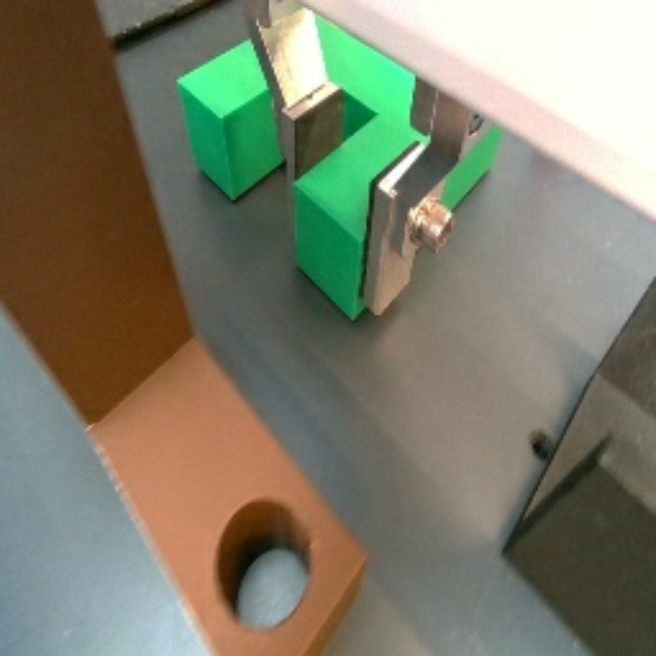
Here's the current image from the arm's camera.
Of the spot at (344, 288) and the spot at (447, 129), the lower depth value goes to the spot at (447, 129).
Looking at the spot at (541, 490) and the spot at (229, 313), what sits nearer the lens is the spot at (541, 490).
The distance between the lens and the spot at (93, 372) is 8.7 centimetres.
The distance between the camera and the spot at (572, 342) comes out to 14.4 centimetres.
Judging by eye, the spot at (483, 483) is 12.0 centimetres from the camera.
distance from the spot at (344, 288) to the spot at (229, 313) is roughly 4.3 centimetres
